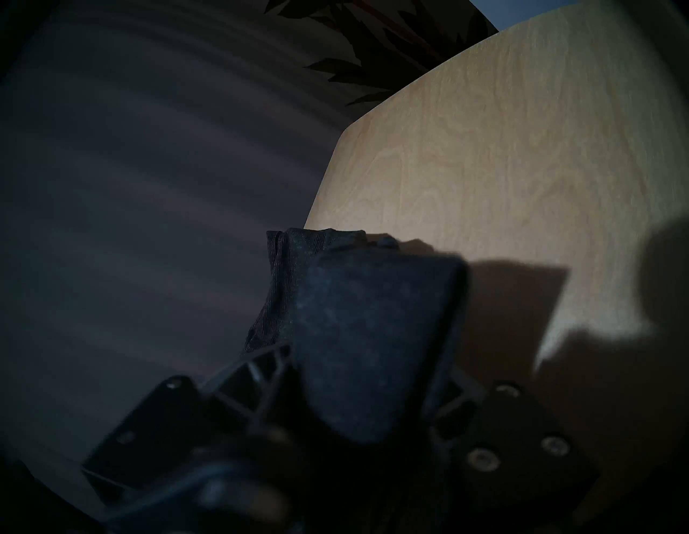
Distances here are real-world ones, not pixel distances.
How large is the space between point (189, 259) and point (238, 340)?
0.959 feet

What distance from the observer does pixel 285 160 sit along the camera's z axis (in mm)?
801

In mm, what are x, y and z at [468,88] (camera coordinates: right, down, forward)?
(80, -111, 147)

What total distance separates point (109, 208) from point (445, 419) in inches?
34.28

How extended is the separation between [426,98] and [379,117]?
2.85 inches

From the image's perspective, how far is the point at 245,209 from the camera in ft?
2.528

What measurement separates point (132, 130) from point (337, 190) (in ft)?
2.340

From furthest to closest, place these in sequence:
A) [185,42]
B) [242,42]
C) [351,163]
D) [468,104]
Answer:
1. [242,42]
2. [185,42]
3. [351,163]
4. [468,104]

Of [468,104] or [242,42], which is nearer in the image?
[468,104]

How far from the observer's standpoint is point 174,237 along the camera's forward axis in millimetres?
696

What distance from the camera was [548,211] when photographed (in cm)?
8.7

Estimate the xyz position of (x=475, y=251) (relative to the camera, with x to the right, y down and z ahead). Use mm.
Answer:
(58, -6, 111)

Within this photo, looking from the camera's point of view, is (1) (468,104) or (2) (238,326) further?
(2) (238,326)

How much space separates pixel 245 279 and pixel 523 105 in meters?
0.796

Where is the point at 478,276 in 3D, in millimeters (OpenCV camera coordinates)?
(58, 5, 106)

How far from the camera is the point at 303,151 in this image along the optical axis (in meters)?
0.821

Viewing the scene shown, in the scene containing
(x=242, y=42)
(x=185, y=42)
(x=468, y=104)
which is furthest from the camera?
(x=242, y=42)

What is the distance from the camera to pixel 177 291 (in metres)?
0.720

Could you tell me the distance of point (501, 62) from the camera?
0.417 feet

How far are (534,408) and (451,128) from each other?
0.152 metres

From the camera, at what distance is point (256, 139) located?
757mm

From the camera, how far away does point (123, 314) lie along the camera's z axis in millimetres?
664

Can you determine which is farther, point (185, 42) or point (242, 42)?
point (242, 42)
